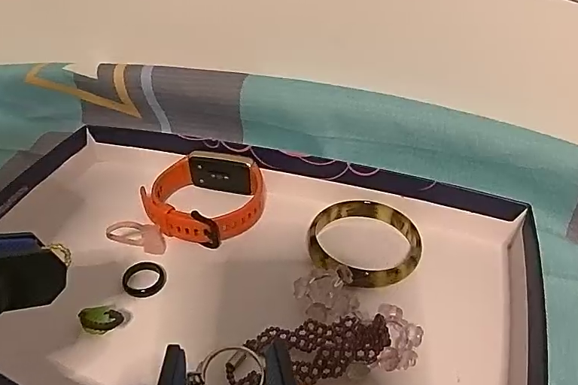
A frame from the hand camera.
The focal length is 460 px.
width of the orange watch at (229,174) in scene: 6.8 centimetres
